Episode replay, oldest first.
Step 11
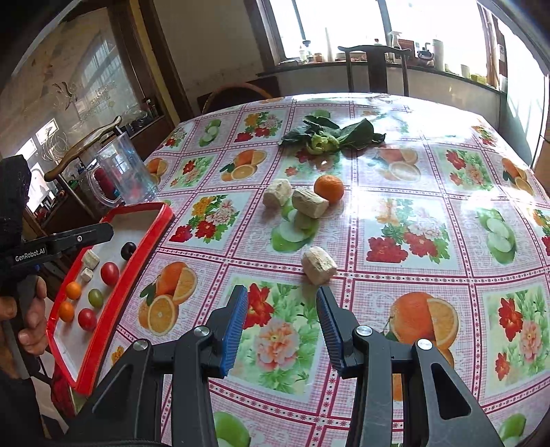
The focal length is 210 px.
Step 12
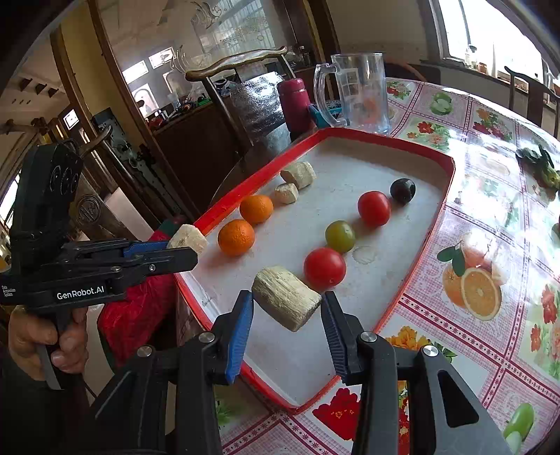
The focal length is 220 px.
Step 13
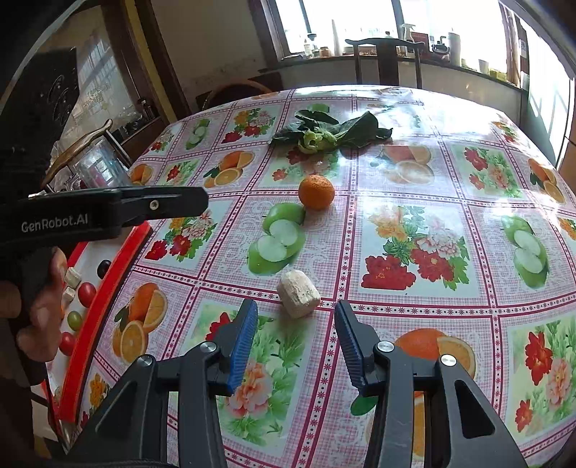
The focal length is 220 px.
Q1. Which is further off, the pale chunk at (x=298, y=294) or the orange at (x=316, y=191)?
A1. The orange

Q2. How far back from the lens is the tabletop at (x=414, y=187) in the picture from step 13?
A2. About 20.4 cm

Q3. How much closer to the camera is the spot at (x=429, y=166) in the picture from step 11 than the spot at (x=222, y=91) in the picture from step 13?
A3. 114.5 cm

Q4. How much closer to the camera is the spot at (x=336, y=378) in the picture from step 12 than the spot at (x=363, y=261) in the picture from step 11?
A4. 8.1 cm

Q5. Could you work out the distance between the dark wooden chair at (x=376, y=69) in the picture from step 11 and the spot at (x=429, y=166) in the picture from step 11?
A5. About 119.8 cm

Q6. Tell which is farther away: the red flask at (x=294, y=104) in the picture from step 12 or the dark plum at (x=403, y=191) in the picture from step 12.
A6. The red flask

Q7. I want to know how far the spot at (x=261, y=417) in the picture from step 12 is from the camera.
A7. About 11.3 cm

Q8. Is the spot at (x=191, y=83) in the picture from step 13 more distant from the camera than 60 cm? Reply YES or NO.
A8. YES

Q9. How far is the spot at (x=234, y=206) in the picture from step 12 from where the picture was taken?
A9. About 25.4 cm

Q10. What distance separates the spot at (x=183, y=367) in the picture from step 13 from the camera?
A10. About 6.4 cm

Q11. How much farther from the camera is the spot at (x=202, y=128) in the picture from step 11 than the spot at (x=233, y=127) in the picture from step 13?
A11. 7.8 cm

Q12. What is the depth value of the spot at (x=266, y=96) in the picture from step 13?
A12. About 38.4 cm

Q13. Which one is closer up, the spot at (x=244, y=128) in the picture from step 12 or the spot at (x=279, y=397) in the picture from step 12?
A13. The spot at (x=279, y=397) in the picture from step 12

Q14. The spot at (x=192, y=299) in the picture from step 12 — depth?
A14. About 16.5 cm

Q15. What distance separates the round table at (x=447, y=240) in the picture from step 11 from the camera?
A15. About 16.8 cm

